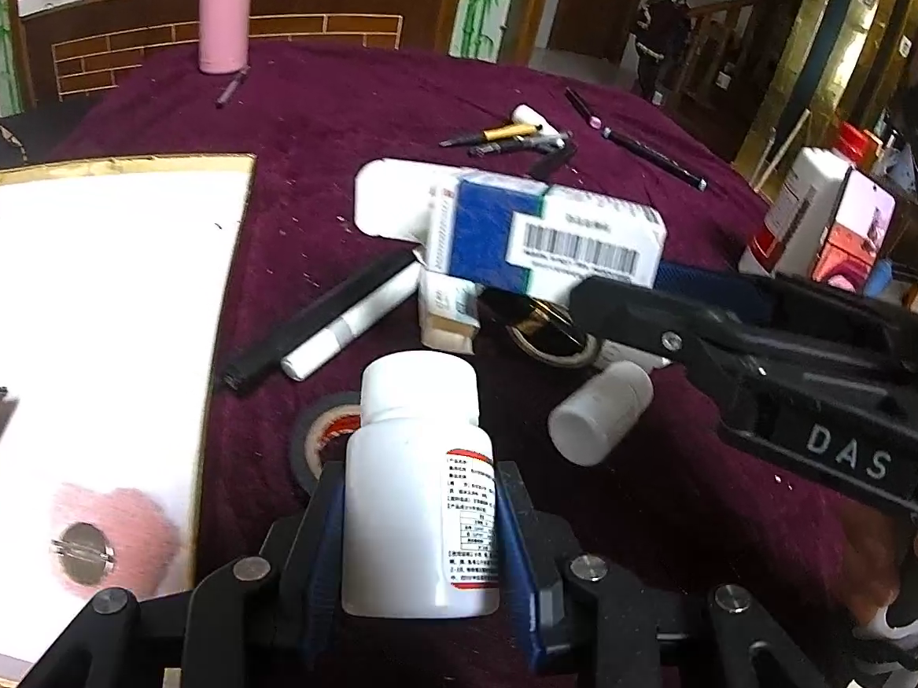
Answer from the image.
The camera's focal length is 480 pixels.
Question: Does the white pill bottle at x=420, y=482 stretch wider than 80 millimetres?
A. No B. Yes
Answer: A.

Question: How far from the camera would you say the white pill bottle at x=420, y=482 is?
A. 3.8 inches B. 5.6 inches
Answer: A.

